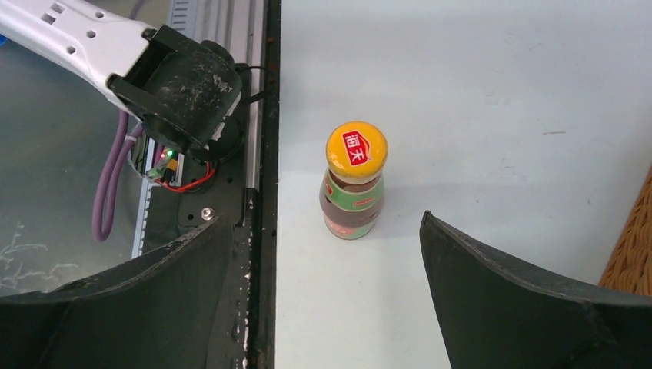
Find the depth of pixel (x=271, y=264). Measure in cm. No need to be exact. Write numbers in words.

Thirty-five centimetres.

Depth reading at pixel (x=603, y=227), in cm? No need to be exact. Write numbers in words.

Thirty-four centimetres.

How far away does pixel (x=305, y=167) sit from the point where this was shot, in cm? No need to be exact. Write numbers in words.

Thirty-seven centimetres.

Checking: how far is pixel (x=349, y=34) from my camera right now, in cm? No need to be exact. Write numbers in words.

Forty-two centimetres.

Pixel (x=450, y=24) — depth, in cm? No need to be exact. Write numbers in words.

Forty-two centimetres.

